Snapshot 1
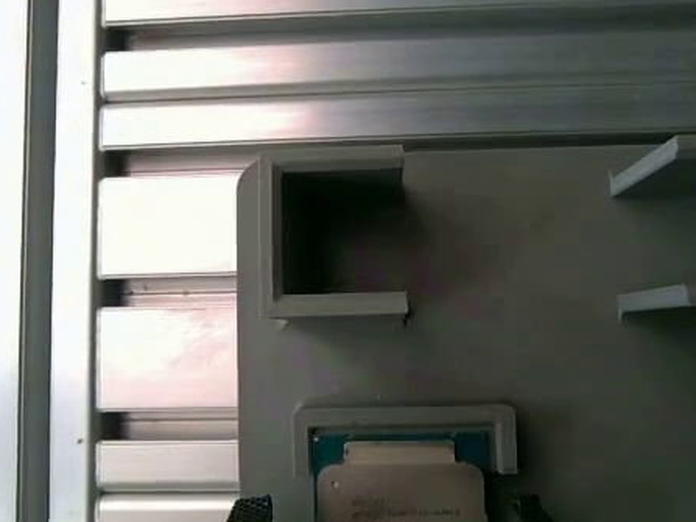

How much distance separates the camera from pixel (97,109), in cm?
19.4 centimeters
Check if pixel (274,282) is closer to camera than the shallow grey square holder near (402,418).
Yes
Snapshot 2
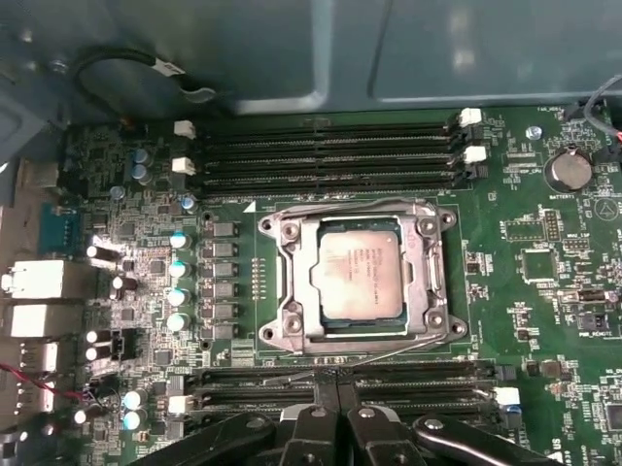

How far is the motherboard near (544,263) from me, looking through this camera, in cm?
19.7 centimeters
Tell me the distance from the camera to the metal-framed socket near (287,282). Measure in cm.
19.3 centimeters
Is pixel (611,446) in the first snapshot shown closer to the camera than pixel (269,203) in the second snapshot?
Yes
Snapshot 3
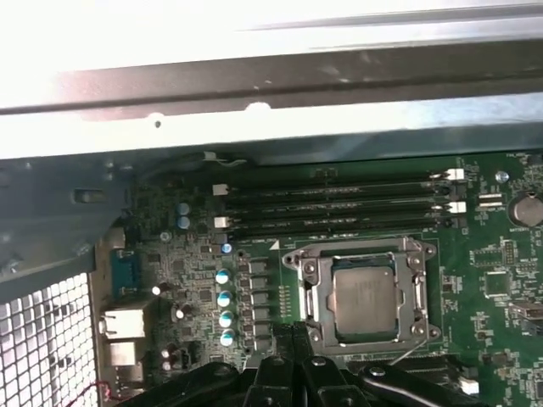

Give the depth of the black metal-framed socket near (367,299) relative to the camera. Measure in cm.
21.8 centimeters
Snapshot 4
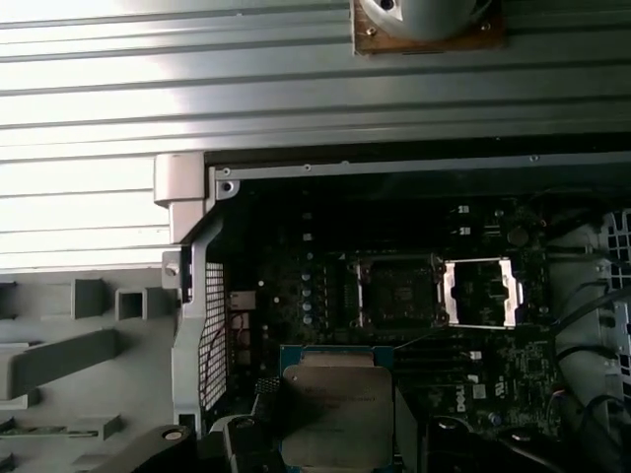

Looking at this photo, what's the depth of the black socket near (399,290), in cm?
37.6 centimeters
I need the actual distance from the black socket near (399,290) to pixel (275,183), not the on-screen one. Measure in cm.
18.2 centimeters
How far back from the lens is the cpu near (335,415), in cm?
14.9 centimeters
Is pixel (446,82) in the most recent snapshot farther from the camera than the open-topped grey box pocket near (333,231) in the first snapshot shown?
Yes
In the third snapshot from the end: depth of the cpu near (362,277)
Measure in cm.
18.9 centimeters
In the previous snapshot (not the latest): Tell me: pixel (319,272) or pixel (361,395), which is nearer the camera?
Pixel (361,395)
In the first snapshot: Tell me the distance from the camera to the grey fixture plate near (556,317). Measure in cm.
17.2 centimeters
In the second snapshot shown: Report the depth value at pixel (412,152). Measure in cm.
20.7 centimeters
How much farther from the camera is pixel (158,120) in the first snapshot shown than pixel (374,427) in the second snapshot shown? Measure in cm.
9.0 centimeters
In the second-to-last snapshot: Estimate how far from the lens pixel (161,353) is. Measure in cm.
22.2 centimeters
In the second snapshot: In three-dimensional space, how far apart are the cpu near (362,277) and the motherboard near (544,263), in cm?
9.6 centimeters
